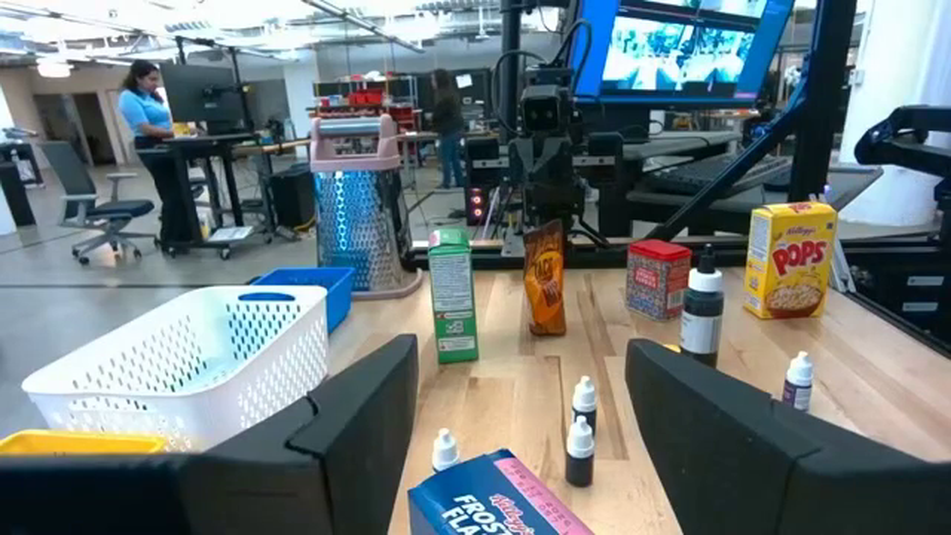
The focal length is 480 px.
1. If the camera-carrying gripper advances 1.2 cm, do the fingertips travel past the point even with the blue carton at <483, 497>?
No.
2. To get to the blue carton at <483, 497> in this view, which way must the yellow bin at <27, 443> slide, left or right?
right
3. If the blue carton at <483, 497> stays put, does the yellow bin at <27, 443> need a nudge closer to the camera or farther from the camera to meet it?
closer
